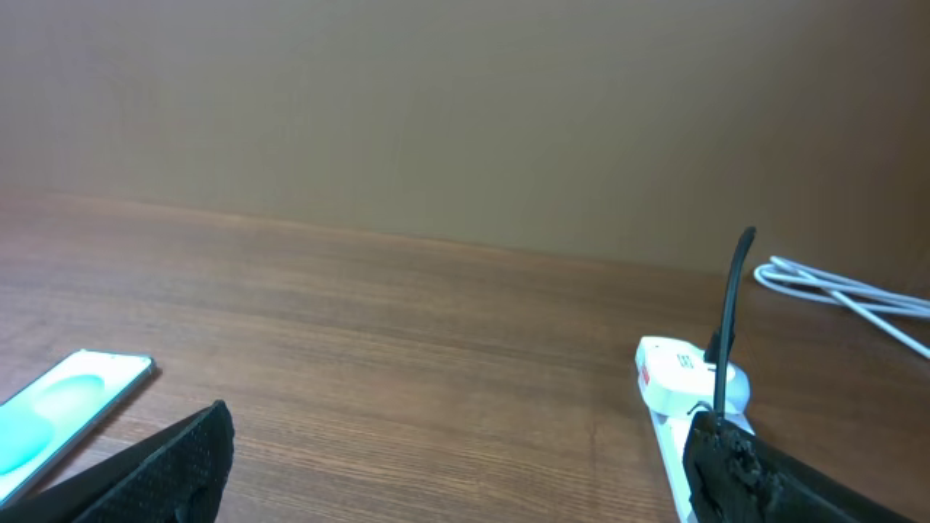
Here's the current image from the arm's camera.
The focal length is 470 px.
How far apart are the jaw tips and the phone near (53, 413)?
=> About 35.7 centimeters.
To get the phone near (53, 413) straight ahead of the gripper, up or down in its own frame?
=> Down.
